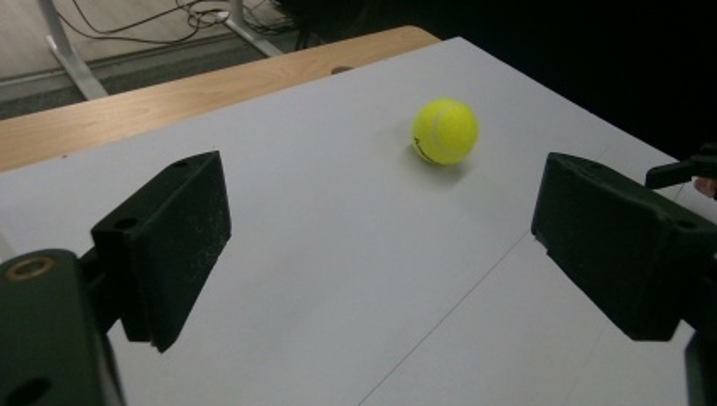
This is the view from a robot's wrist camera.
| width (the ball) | 63 mm |
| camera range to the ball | 346 mm |
